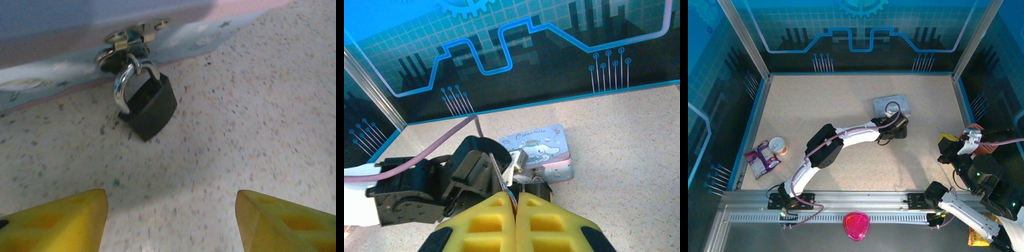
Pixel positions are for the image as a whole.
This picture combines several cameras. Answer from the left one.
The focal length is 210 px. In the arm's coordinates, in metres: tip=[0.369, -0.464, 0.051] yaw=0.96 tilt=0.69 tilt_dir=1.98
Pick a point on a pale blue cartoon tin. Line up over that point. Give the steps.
Pale blue cartoon tin: at (63, 31)
Where the gripper would land: (148, 187)
Offset right in the picture ≈ -0.043 m
Offset up in the picture ≈ 0.051 m
Picture right, in the arm's axes = (cos(yaw), sin(yaw)) = (cos(0.96), sin(0.96)) = (0.574, 0.819)
Picture up, in the arm's axes = (-sin(yaw), cos(yaw)) = (-0.819, 0.574)
Move = offset right × picture right + offset up × picture up = -0.043 × (0.574, 0.819) + 0.051 × (-0.819, 0.574) = (-0.066, -0.006) m
Goal = tip + move = (0.369, -0.464) + (-0.066, -0.006) = (0.303, -0.470) m
Length of the move = √((-0.066)² + (-0.006)²) = 0.066 m
Lined up to begin with (within 0.02 m)? 0.066 ≥ 0.02, so no
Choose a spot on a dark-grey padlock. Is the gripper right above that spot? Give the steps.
Dark-grey padlock: at (152, 105)
Where the gripper would land: (148, 187)
Offset right in the picture ≈ -0.006 m
Offset up in the picture ≈ 0.046 m
Picture right, in the arm's axes = (cos(yaw), sin(yaw)) = (cos(0.96), sin(0.96)) = (0.574, 0.819)
Picture up, in the arm's axes = (-sin(yaw), cos(yaw)) = (-0.819, 0.574)
Move = offset right × picture right + offset up × picture up = -0.006 × (0.574, 0.819) + 0.046 × (-0.819, 0.574) = (-0.041, 0.021) m
Goal = tip + move = (0.369, -0.464) + (-0.041, 0.021) = (0.328, -0.443) m
Length of the move = √((-0.041)² + 0.021²) = 0.046 m
Lined up (within 0.02 m)? 0.046 ≥ 0.02, so no
